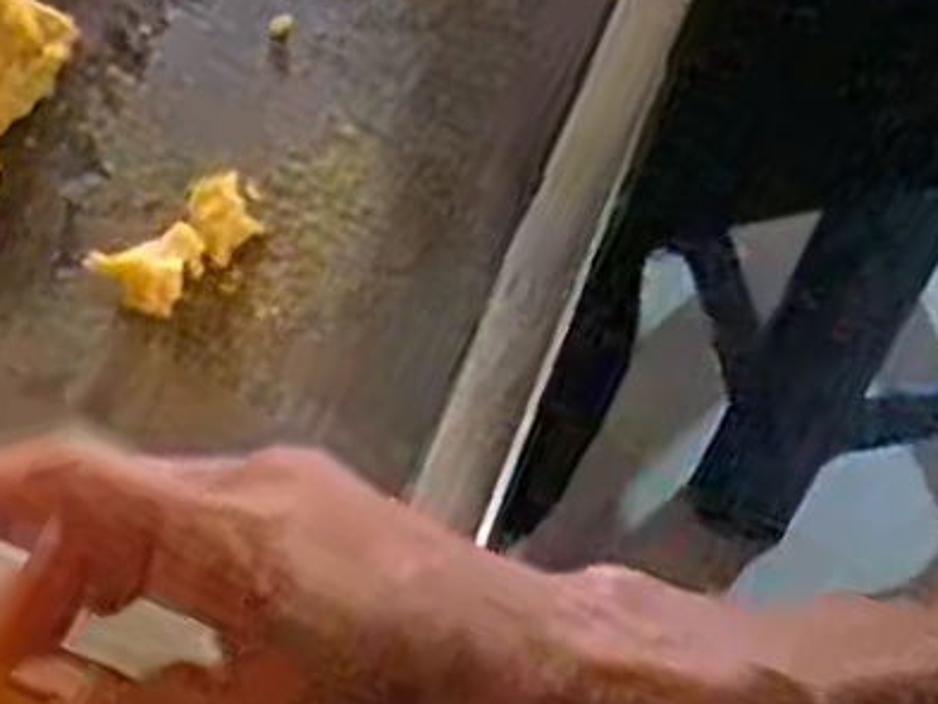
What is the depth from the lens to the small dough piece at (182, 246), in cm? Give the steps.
Edges: (118, 295), (257, 199)
Actual size parallel to the image plane ≈ 5.3 cm
Apparent size = √((257 − 118)² + (295 − 199)²) = 169 px
Focal length ≈ 1610 px
Depth = focal length × actual size / apparent size = 1610 × 5.3 / 169 = 50.5 cm
